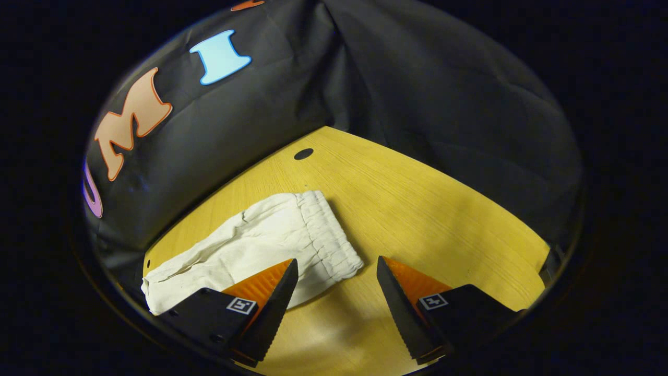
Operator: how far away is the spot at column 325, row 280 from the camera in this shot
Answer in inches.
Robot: About 6.1 inches
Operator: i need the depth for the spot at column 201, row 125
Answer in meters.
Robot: About 0.371 meters
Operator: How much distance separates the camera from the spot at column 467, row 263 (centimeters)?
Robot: About 12.2 centimeters
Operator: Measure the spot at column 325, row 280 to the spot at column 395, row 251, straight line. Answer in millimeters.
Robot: About 86 millimeters
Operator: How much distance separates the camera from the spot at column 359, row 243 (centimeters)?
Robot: About 19.6 centimeters
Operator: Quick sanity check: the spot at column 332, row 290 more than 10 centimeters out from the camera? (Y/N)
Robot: Y
